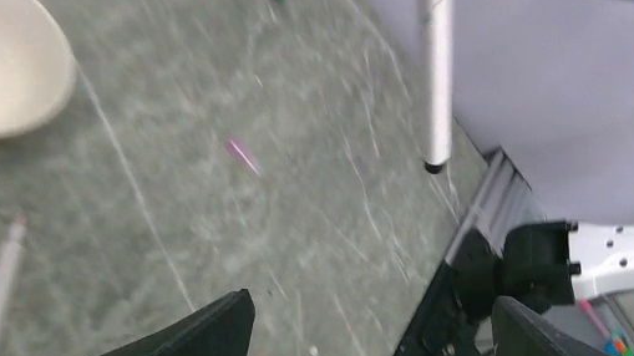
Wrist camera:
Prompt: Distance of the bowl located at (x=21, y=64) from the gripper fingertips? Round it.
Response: My estimate: 30 cm.

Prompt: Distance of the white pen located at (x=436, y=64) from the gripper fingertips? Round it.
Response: My estimate: 10 cm.

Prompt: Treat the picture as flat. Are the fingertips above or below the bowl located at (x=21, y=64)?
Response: In the picture, the fingertips are below the bowl located at (x=21, y=64).

